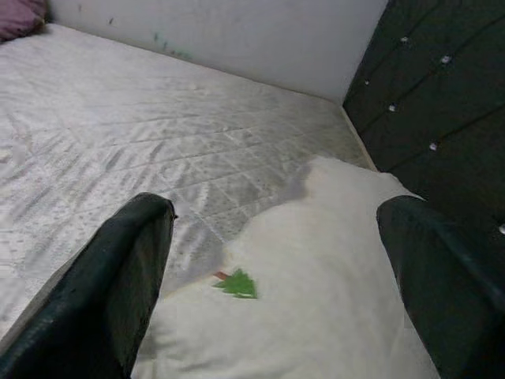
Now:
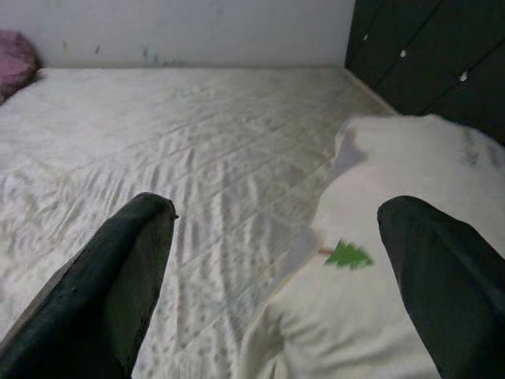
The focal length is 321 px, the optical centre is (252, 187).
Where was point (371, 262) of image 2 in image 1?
[256, 295]
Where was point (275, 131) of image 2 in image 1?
[249, 147]
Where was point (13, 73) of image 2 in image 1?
[19, 19]
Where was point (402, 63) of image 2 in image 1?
[388, 117]
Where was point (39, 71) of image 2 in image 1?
[47, 25]
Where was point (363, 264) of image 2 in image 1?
[248, 295]
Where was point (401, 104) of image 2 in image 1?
[376, 156]
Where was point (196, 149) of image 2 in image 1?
[166, 143]
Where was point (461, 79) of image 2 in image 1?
[430, 147]
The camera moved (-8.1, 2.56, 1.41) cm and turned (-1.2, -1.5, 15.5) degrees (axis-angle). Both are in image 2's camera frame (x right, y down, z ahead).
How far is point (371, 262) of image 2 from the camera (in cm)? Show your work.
Same point in image 1: (256, 295)
Lens distortion: small
Corrected for the turn = (256, 295) rotated by (1.2, 1.5, -15.5) degrees = (292, 282)
Shift in x = 292 − 371 = -79 px
Pixels from centre = 292 − 252 = 40 px
Depth = (focal length × move right − pixels from centre × move ahead) / shift = (321 × (-8.1) − 40 × 1.41) / (-79) = (-2600.1 − 56.4) / (-79) = -2656.5 / (-79) = 33.6 cm
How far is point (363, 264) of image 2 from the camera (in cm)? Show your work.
Same point in image 1: (248, 295)
Lens distortion: small
Corrected for the turn = (248, 295) rotated by (1.2, 1.5, -15.5) degrees = (284, 284)
Shift in x = 284 − 363 = -79 px
Pixels from centre = 284 − 252 = 32 px
Depth = (focal length × move right − pixels from centre × move ahead) / shift = (321 × (-8.1) − 32 × 1.41) / (-79) = (-2600.1 − 45.12) / (-79) = -2645.22 / (-79) = 33.5 cm
